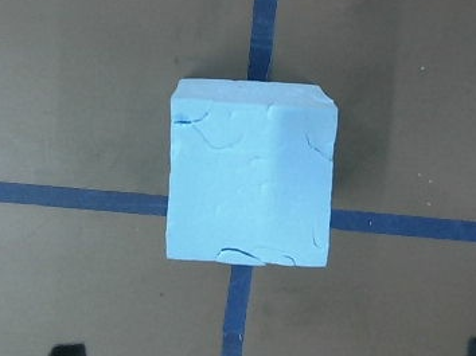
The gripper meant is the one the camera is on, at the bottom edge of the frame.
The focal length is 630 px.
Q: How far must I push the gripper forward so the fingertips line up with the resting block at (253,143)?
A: 7.6 centimetres
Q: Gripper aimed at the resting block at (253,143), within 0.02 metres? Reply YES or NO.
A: NO
